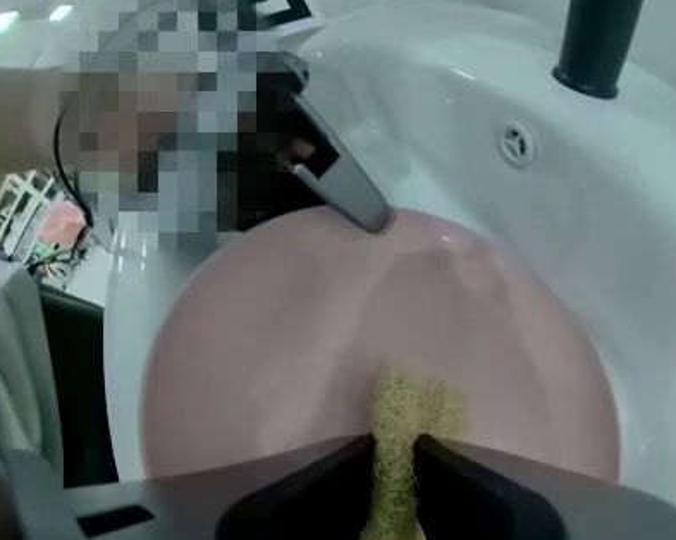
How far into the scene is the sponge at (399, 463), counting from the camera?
about 8.8 centimeters

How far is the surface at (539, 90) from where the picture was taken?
about 11.7 centimeters

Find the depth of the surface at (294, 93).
about 13.1 centimeters

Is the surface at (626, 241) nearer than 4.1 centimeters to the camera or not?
no

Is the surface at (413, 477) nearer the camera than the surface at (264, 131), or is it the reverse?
the surface at (413, 477)

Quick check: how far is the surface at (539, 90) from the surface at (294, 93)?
about 14.3 centimeters

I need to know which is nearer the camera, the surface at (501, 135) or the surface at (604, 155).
the surface at (604, 155)

